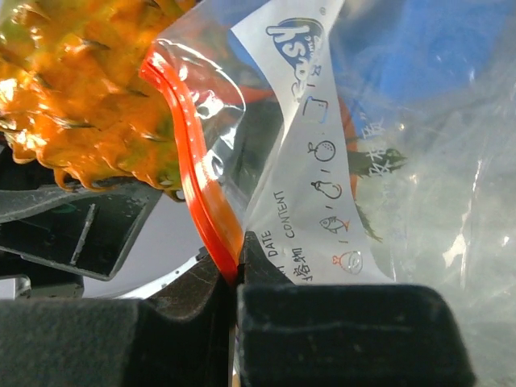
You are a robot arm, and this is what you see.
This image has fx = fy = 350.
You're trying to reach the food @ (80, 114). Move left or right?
Hmm, left.
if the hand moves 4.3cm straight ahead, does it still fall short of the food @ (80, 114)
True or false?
false
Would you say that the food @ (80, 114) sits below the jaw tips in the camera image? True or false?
False.
